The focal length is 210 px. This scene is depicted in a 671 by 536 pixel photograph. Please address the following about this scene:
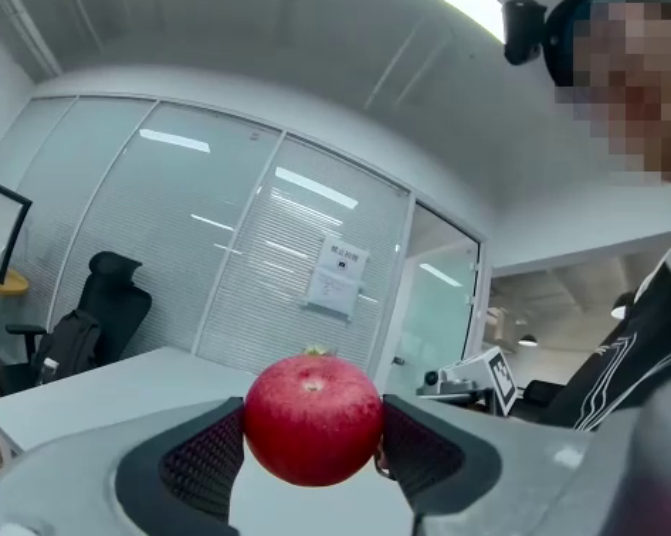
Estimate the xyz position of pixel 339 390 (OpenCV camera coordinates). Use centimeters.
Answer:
(0.2, 5.0, 7.9)

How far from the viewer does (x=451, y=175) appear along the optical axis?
2.052m

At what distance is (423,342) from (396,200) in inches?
45.86

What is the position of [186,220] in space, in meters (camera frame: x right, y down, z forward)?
(-0.934, -0.323, 1.176)

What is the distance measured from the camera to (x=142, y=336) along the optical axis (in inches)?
37.30

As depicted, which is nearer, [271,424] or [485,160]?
[271,424]

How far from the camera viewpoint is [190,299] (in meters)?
1.094

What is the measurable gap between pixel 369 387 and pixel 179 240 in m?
1.457

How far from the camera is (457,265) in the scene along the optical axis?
74.69 inches

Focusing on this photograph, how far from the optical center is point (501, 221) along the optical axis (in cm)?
212.7

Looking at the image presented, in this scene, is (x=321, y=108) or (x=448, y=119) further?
(x=448, y=119)

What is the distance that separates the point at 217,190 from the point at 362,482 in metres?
1.641

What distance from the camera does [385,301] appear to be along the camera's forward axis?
4.883 feet

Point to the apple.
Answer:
[312,417]

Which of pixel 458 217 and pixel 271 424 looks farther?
pixel 458 217

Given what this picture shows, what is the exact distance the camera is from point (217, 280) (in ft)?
3.801

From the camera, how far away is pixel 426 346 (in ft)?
5.225

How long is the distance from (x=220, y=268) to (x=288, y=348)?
2.089ft
